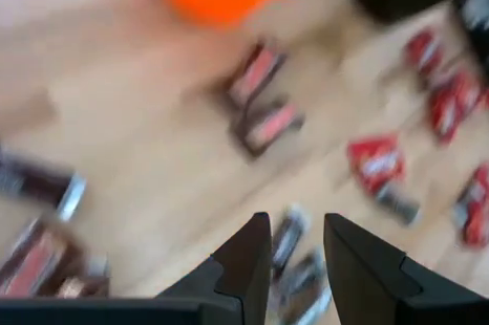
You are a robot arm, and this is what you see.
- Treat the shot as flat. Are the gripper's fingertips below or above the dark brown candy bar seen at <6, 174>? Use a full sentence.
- The gripper's fingertips appear below the dark brown candy bar seen at <6, 174> in the shot.
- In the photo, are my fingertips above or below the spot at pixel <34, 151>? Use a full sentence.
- In the photo, the fingertips are below the spot at pixel <34, 151>.
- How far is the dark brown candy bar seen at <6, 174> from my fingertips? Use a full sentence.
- The dark brown candy bar seen at <6, 174> lies roughly 23.1 centimetres from the fingertips.
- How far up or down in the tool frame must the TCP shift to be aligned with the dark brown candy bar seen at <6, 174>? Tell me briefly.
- Go 3.0 centimetres down.
